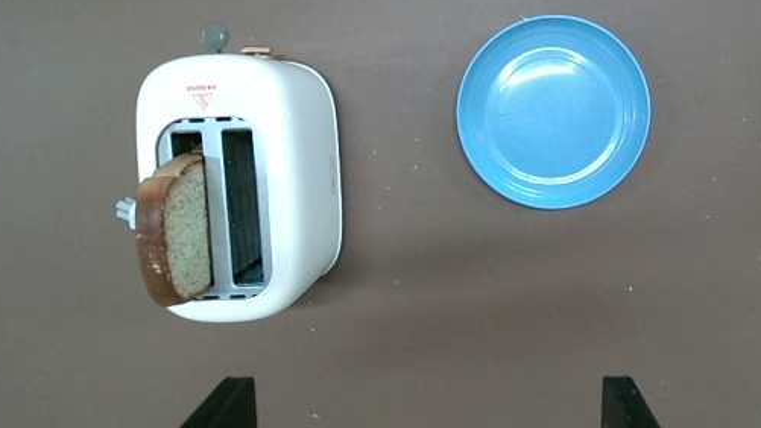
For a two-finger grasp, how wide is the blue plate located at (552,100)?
~19.6 centimetres.
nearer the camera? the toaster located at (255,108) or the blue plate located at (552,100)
The toaster.
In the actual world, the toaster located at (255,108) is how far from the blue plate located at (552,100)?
~29.9 centimetres.
